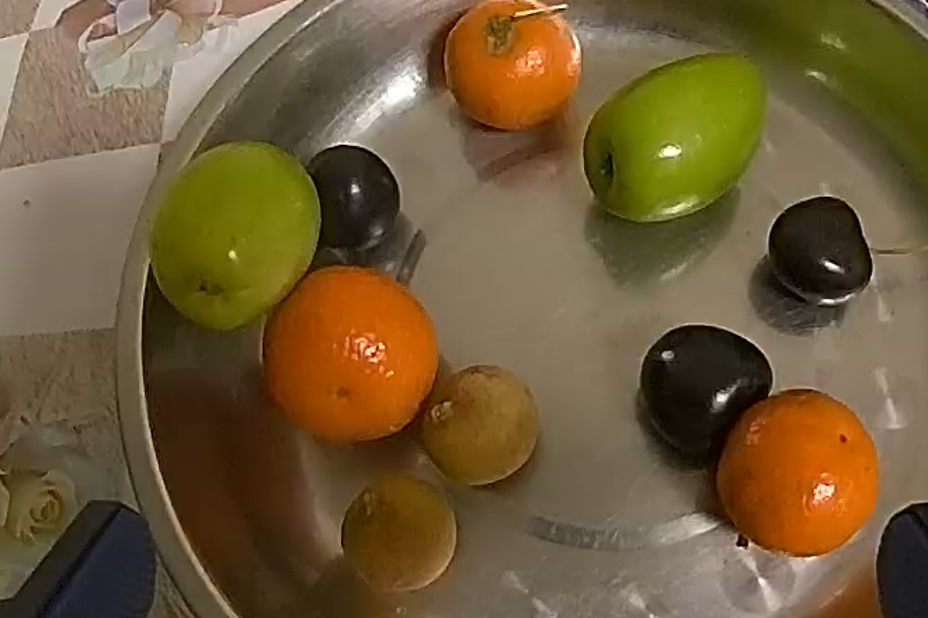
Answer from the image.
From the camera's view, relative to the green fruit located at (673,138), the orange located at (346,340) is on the left.
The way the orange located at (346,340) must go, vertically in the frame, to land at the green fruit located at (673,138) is up.
